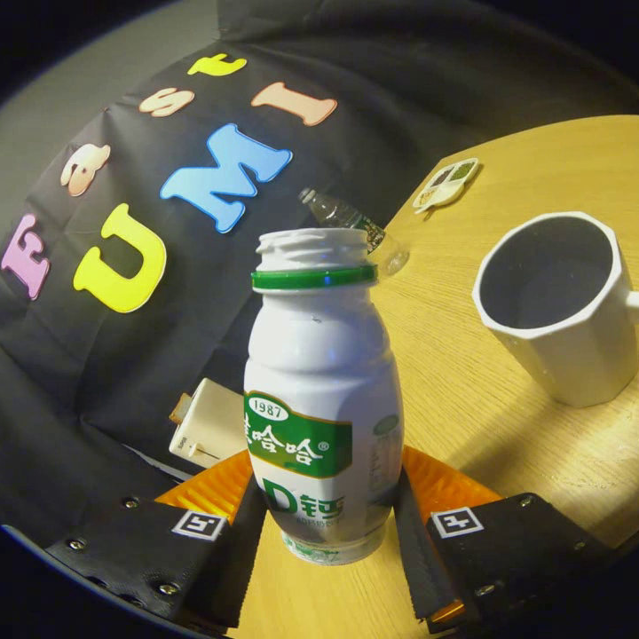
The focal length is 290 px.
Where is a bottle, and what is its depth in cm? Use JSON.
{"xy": [322, 380], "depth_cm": 7.7}
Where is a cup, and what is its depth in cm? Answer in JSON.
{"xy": [579, 351], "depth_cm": 6.5}
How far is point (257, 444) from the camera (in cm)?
8.8
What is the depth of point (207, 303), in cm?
73.7
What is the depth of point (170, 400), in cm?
74.9
